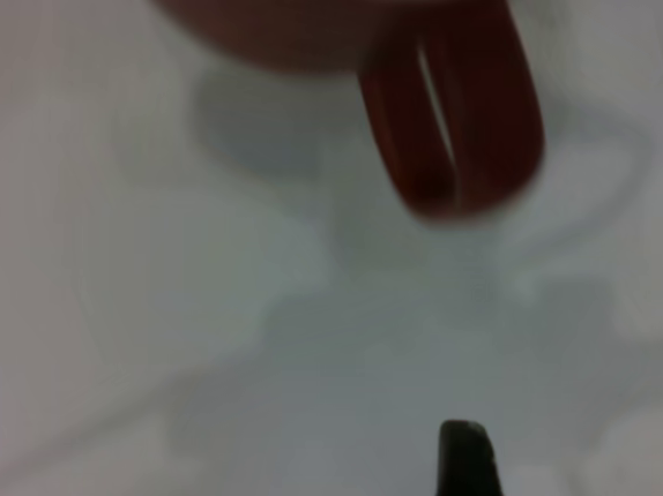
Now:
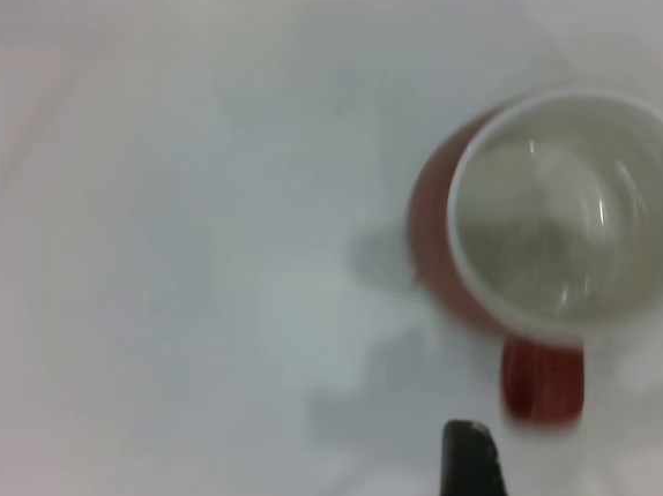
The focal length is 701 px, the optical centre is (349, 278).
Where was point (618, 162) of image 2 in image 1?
out of view
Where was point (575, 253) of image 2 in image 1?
out of view
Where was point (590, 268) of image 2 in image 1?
out of view
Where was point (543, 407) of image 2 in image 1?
moved
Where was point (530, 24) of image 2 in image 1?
out of view
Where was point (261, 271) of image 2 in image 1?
out of view
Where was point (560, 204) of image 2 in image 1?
out of view
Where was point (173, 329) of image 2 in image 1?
out of view
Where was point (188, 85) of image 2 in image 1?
out of view
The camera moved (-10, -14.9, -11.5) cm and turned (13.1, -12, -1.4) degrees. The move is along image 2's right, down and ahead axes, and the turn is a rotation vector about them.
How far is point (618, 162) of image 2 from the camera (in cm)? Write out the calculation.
In image 1: out of view, so can't triangulate
Depth ≈ 23.4 cm
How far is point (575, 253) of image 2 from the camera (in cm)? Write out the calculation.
In image 1: out of view, so can't triangulate
Depth ≈ 28.4 cm
